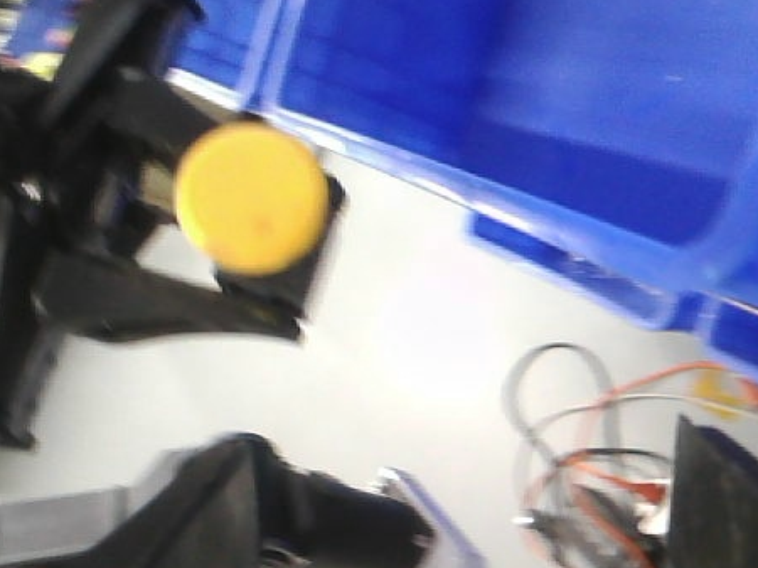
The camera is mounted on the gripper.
Estimate the straight-line distance from the gripper tips to the yellow button located at [251, 184]. 12.0 cm
